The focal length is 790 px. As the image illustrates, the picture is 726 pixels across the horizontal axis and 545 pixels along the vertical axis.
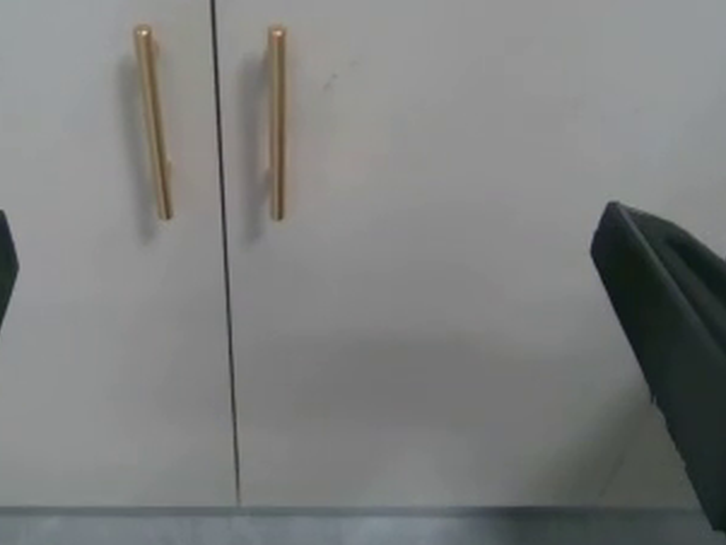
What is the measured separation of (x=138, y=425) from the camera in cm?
79.3

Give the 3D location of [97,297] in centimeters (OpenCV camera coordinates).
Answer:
(-23.0, 2.2, 65.6)

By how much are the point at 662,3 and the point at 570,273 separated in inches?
9.51

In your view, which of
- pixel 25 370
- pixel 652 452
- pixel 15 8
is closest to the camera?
pixel 15 8

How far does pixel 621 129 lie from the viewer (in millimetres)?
594

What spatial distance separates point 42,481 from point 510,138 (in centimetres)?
62.7

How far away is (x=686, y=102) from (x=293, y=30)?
0.28 m

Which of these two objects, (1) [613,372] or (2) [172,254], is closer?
(2) [172,254]

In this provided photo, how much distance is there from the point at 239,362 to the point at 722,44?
0.46 meters

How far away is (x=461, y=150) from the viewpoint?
1.940 feet

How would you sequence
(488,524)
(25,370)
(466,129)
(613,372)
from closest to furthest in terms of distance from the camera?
(466,129), (25,370), (613,372), (488,524)

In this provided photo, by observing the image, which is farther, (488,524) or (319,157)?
(488,524)

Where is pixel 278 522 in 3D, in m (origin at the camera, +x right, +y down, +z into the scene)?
(-0.114, 0.330, 1.038)

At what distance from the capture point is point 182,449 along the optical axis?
834 millimetres

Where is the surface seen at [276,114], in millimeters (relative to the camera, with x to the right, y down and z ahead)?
(-58, -104, 514)

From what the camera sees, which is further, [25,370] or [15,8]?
[25,370]

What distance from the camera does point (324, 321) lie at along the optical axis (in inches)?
28.00

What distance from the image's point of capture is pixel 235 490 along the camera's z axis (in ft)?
2.96

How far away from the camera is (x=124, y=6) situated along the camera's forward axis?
47.9 centimetres

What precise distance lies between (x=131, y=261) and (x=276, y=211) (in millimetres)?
144

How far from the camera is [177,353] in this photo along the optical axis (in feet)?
2.36

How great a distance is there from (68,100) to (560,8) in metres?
0.33

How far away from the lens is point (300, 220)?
2.041ft
